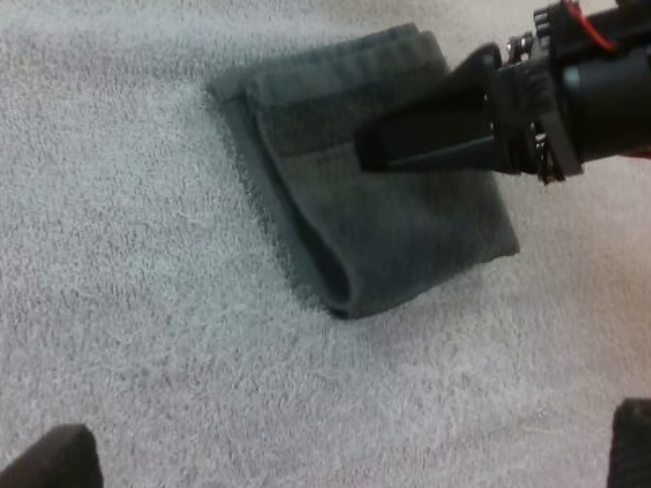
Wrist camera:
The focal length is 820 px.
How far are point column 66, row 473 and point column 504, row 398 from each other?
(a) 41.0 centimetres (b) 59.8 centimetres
a
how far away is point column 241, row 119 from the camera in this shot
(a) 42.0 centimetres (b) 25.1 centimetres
a
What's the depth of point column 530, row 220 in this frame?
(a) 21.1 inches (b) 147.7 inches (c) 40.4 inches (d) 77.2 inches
a
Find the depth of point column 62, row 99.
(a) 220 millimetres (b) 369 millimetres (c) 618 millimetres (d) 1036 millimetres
b
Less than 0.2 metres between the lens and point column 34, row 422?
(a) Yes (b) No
b
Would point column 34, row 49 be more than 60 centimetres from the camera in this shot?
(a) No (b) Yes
a
